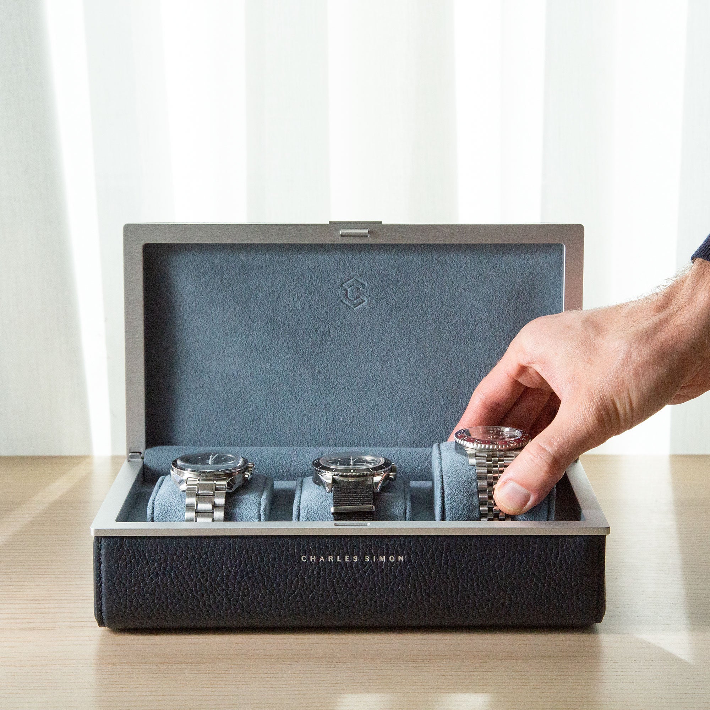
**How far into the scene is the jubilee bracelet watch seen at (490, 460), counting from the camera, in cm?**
60.3 centimeters.

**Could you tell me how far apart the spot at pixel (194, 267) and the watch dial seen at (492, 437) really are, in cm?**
20.4 centimeters.

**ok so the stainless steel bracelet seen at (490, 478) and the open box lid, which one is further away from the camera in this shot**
The open box lid.

